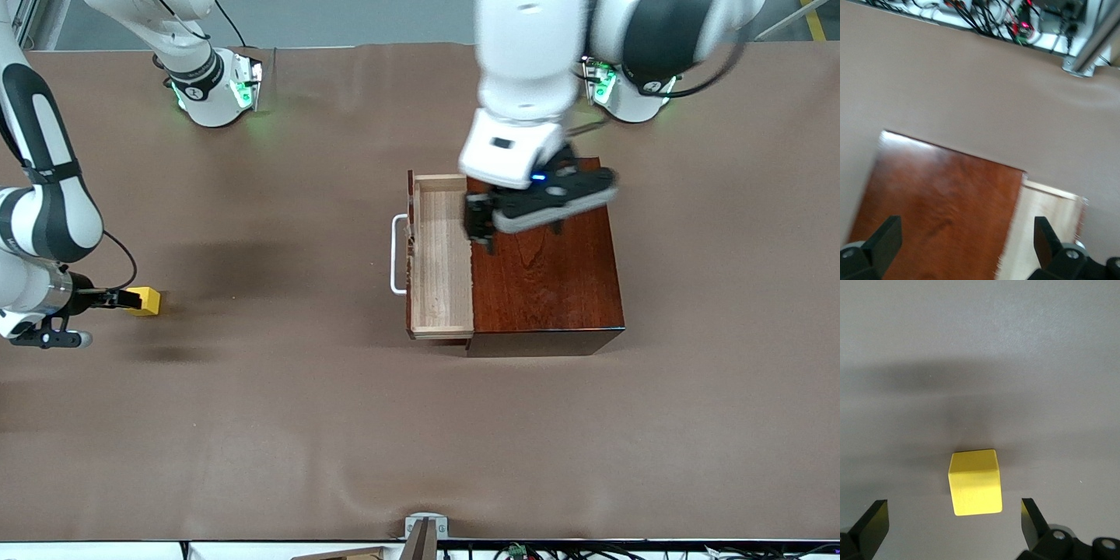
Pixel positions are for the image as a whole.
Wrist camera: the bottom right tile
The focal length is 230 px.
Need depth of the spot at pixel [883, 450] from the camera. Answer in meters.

0.26 meters

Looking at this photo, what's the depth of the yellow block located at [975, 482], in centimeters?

22 centimeters

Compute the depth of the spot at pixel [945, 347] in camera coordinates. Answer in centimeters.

23 centimeters

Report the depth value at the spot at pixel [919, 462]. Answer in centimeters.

26 centimeters

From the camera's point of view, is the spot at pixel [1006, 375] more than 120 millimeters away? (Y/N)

Y

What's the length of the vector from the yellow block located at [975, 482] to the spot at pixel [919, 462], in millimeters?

81 millimeters

